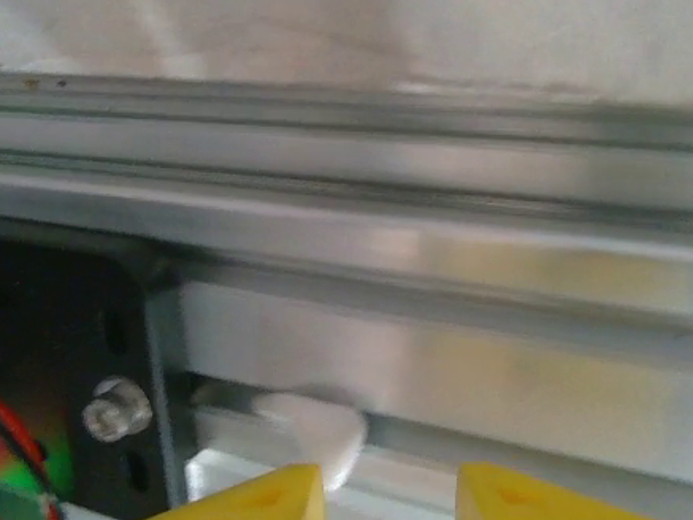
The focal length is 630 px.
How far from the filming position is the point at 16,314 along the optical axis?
139mm

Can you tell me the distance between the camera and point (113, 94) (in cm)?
12.6

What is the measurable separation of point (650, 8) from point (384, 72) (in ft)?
0.130

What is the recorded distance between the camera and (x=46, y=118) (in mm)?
134

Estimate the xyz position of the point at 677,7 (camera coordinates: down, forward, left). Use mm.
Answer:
(-34, 80, -44)

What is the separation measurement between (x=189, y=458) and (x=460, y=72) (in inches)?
4.02

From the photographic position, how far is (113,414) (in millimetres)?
131

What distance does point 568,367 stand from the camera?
10.1 centimetres

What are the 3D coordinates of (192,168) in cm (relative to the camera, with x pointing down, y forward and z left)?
(-1.8, 12.2, 3.0)

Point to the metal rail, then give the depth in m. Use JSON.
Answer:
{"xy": [544, 290], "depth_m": 0.098}

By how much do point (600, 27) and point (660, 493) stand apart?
0.252 feet

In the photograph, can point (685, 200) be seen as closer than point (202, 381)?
Yes

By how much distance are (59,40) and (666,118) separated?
0.366 feet

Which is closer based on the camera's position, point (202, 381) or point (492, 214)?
point (492, 214)

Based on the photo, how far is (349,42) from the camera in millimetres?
101

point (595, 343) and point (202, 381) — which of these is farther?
point (202, 381)

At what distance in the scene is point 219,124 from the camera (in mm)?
117

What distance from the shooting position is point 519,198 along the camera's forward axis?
98 mm
